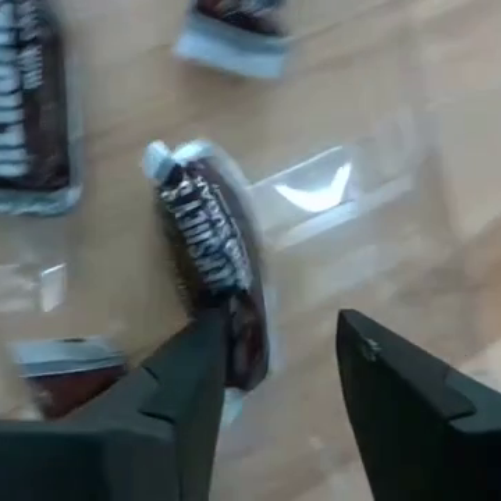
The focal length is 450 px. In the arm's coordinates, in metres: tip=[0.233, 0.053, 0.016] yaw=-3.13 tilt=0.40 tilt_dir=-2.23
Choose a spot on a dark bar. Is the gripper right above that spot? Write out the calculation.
Dark bar: pixel (212, 253)
Spot straight below the gripper: (277, 327)
Gap right in the picture ≈ -0.018 m
Gap up in the picture ≈ 0.019 m
Picture right, in the arm's axes = (cos(yaw), sin(yaw)) = (cos(-3.13), sin(-3.13)) = (-1.000, -0.012)
Picture up, in the arm's axes = (-sin(yaw), cos(yaw)) = (0.012, -1.000)
Move = gap right × picture right + gap up × picture up = -0.018 × (-1.000, -0.012) + 0.019 × (0.012, -1.000) = (0.018, -0.019) m
New position = tip + move = (0.233, 0.053) + (0.018, -0.019) = (0.251, 0.034) m
Length of the move = √(0.018² + (-0.019)²) = 0.026 m
Lined up (within 0.02 m)? 0.026 ≥ 0.02, so no
